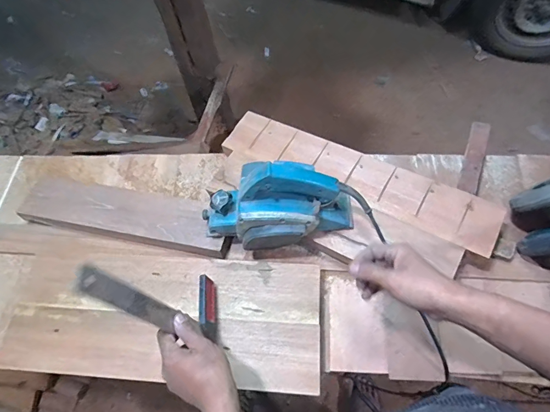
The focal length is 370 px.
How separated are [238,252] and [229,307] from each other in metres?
0.121

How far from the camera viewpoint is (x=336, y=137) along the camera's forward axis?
217.4 cm

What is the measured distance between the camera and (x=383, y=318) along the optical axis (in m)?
0.685

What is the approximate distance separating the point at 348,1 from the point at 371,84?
612 millimetres

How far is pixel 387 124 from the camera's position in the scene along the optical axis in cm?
196.6

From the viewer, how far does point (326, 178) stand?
63.4 centimetres

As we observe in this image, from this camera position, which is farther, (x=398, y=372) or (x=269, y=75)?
(x=269, y=75)

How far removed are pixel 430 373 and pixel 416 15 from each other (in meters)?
2.104

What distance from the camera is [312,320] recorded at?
0.652 meters

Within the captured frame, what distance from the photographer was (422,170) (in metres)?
0.813

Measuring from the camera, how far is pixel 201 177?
857mm

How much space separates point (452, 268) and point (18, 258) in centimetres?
87.8

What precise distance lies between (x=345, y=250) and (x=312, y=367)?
0.211m

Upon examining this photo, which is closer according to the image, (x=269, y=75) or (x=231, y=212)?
(x=231, y=212)

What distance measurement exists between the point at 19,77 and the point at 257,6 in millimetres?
1475

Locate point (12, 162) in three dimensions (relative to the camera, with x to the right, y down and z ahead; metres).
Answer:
(-0.657, -0.108, 0.933)

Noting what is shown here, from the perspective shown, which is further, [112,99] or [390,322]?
[112,99]

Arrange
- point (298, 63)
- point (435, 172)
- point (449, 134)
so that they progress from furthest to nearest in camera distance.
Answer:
point (298, 63)
point (449, 134)
point (435, 172)

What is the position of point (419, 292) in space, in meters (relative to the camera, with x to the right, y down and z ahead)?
(0.170, 0.102, 0.439)

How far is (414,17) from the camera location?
214.3cm

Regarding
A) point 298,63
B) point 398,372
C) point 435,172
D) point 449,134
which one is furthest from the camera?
point 298,63

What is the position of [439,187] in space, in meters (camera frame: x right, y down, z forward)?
(0.317, -0.035, 0.717)

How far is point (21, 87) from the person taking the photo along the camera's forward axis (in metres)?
2.183
